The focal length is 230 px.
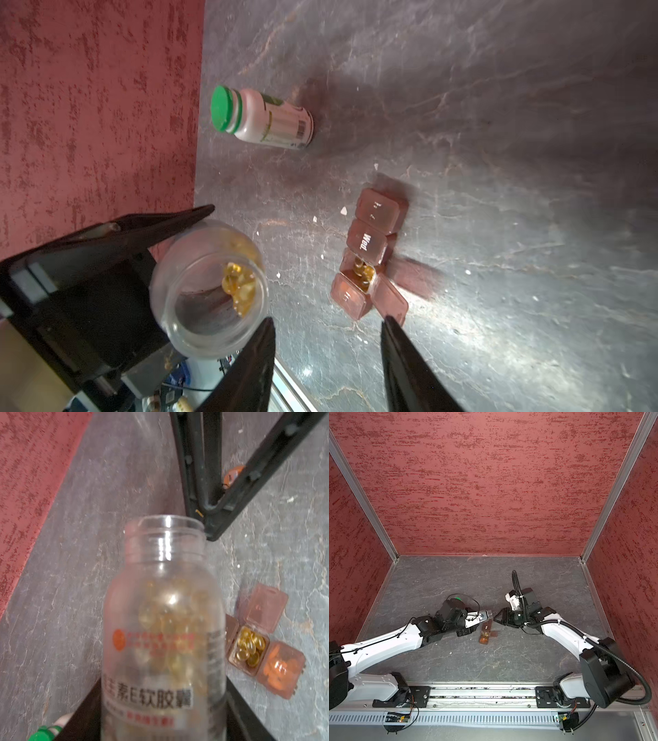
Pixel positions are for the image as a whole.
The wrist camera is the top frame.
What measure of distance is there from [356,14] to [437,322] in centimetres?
28.5

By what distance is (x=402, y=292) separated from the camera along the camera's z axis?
0.211 m

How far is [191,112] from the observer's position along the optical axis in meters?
0.627

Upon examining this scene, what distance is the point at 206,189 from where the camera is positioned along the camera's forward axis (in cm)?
54.9

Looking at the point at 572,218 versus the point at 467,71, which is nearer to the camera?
the point at 572,218

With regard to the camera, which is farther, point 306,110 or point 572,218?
point 306,110

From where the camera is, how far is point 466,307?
0.574 ft

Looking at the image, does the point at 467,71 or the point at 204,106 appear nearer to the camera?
the point at 467,71

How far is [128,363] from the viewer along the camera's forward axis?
13.4cm

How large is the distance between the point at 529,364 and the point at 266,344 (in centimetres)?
17.6

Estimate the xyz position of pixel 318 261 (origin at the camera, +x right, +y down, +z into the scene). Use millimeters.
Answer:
(-7, 71, 286)

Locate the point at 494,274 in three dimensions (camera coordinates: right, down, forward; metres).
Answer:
(0.119, 0.049, 0.162)

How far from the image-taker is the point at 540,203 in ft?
0.478

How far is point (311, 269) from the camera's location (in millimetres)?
296

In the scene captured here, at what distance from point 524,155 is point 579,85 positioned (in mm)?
42

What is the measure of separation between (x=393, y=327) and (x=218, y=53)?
585 mm

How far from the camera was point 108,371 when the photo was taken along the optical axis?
0.426 ft

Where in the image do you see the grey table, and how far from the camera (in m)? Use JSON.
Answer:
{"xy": [498, 143], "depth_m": 0.160}
